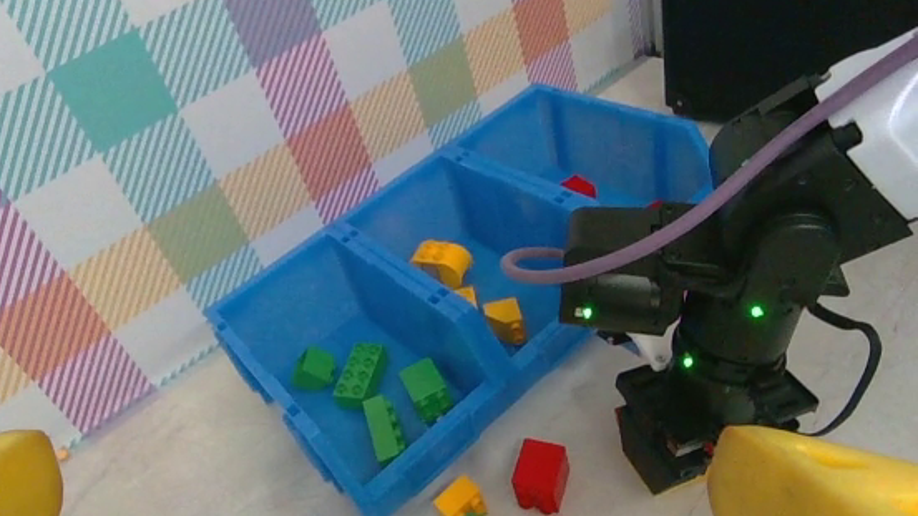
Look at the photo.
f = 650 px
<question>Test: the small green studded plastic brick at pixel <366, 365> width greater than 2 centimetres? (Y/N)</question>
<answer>Y</answer>
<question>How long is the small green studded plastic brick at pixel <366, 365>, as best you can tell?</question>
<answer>6.7 centimetres</answer>
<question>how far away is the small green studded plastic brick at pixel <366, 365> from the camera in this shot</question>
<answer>61.9 centimetres</answer>
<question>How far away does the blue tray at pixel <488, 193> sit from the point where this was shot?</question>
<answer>66.8 centimetres</answer>
